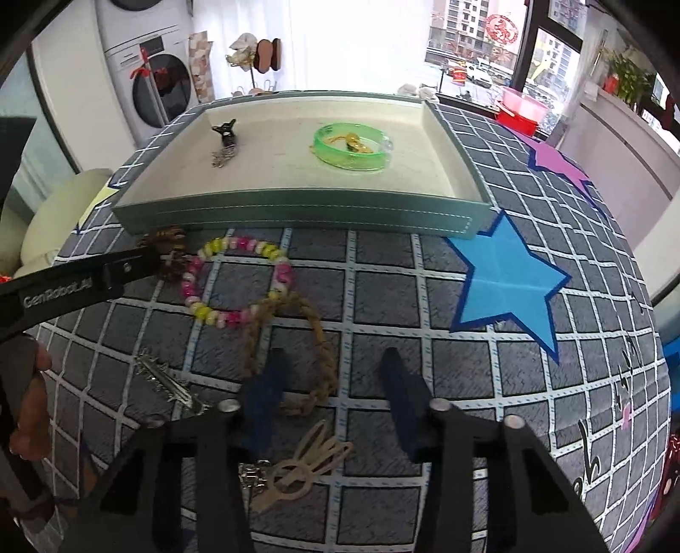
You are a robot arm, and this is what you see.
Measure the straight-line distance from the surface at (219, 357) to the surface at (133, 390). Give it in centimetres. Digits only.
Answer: 6.5
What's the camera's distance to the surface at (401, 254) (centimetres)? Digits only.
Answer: 16.2
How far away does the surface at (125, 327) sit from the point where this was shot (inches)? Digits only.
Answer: 5.3
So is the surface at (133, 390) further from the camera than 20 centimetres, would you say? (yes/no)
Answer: No.
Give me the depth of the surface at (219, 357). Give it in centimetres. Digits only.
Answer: 12.8
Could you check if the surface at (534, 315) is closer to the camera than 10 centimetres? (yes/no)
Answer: No.
